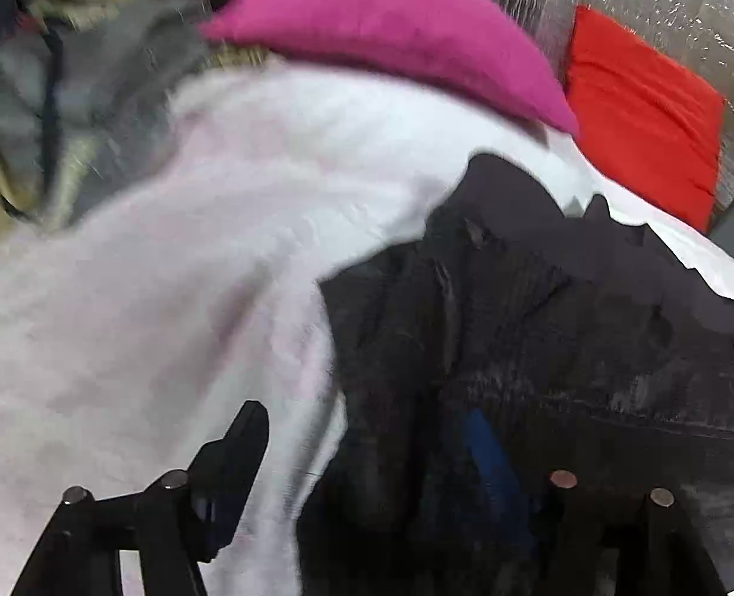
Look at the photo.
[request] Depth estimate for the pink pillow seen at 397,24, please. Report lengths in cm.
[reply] ~27.3 cm
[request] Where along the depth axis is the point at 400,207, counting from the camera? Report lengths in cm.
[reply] ~33.0 cm
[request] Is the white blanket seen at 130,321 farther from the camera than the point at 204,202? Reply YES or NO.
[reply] NO
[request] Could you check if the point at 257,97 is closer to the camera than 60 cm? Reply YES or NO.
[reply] YES
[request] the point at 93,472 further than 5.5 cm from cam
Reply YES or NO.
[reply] YES
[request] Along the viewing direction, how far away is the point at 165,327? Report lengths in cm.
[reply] ~20.1 cm
